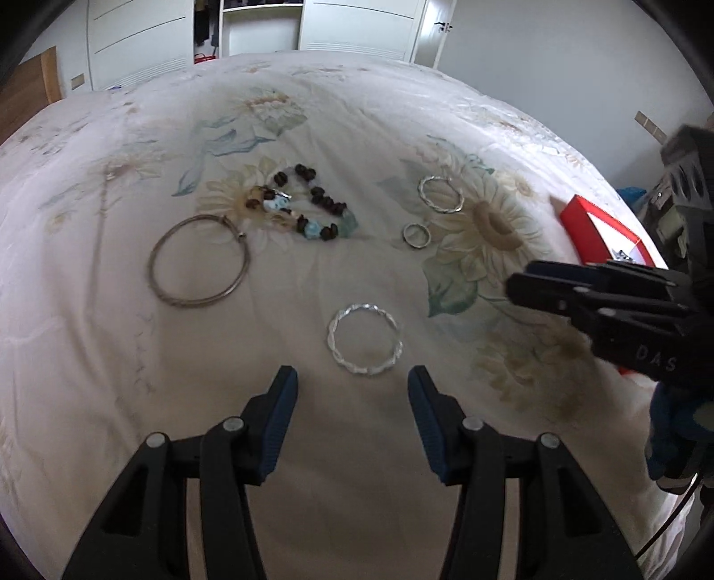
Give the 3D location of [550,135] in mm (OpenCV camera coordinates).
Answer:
(490, -411, 455)

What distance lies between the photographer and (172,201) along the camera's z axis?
166mm

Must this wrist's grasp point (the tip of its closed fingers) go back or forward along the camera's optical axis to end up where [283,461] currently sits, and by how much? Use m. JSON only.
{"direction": "back", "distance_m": 0.029}

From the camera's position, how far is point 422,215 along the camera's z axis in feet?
0.646

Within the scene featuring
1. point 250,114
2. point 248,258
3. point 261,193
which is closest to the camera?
point 248,258

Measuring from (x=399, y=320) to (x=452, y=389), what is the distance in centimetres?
4.9

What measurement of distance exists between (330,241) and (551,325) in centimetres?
16.8

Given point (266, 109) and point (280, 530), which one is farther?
point (266, 109)

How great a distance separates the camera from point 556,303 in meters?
0.113

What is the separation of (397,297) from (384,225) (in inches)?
2.29

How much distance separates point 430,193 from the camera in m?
0.207

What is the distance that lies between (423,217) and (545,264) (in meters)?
0.096

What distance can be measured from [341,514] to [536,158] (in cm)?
49.6

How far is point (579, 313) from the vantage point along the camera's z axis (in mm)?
100

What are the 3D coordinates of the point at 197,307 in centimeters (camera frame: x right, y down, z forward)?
(-8.6, 0.3, 13.4)

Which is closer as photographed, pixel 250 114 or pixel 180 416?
pixel 180 416

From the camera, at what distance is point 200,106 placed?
0.926 ft

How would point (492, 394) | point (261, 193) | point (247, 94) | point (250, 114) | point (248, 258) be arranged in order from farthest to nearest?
point (247, 94) → point (250, 114) → point (261, 193) → point (248, 258) → point (492, 394)

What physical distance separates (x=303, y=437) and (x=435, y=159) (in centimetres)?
24.5

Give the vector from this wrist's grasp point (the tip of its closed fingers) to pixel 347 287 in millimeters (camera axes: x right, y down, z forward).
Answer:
(-3, -43, 26)

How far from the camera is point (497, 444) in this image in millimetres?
63

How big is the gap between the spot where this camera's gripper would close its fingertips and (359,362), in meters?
0.007

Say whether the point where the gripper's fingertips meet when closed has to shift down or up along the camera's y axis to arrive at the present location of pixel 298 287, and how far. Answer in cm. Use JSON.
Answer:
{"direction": "up", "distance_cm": 4.2}

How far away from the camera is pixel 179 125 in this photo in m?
0.248

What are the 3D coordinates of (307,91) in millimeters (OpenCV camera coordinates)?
(-67, -303, 307)

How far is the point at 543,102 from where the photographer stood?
1.189m

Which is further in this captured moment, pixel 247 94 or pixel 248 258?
pixel 247 94
